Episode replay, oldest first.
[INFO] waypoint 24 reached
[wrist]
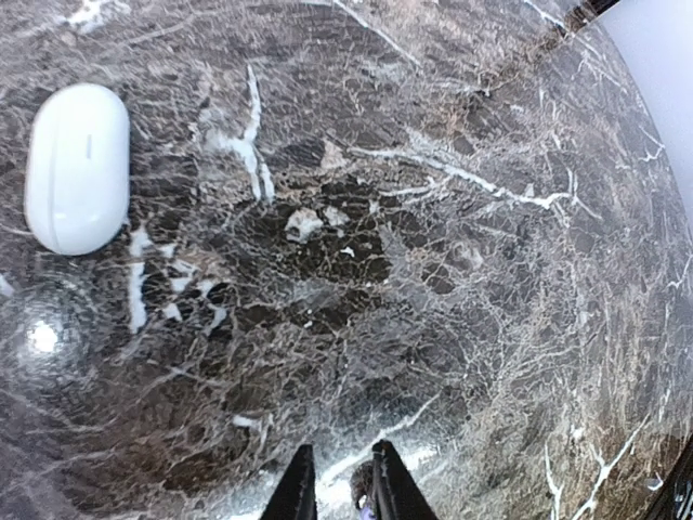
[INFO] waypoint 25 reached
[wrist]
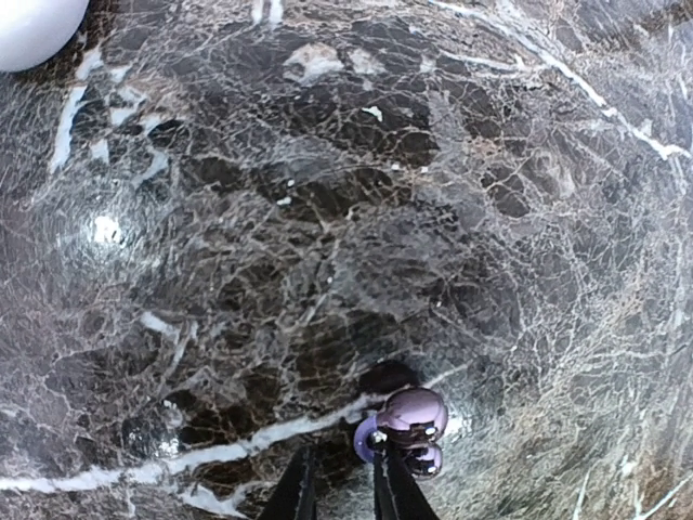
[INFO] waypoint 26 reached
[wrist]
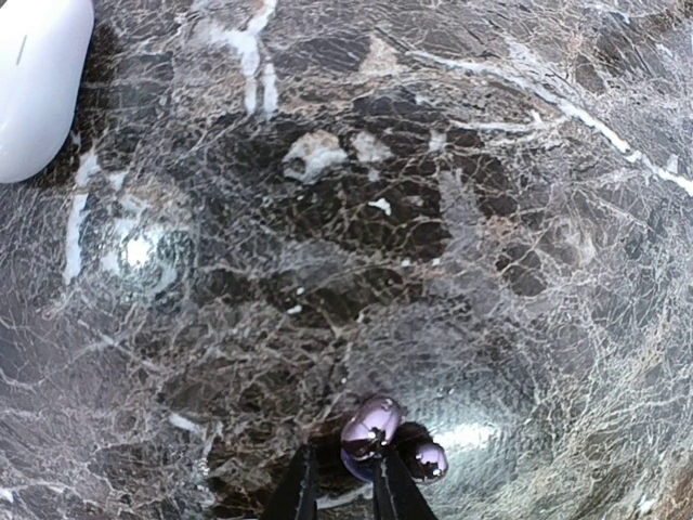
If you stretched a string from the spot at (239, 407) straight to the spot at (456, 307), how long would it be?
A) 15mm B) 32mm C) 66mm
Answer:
C)
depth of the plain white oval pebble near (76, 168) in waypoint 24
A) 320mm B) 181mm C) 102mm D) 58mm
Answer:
C)
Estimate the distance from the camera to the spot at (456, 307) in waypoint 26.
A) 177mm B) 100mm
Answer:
B)
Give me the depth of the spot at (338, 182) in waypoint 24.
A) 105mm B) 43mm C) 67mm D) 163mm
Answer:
D)
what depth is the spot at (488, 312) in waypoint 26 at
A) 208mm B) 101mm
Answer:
B)
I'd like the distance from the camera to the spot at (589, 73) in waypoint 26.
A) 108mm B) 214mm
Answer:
A)
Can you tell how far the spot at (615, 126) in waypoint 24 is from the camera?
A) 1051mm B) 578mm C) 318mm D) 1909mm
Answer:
C)
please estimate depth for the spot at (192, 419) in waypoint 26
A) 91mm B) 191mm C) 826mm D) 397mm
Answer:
A)
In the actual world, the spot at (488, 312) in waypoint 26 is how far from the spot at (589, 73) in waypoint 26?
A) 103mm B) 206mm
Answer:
A)
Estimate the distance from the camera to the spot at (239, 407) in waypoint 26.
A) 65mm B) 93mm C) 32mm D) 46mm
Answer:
B)
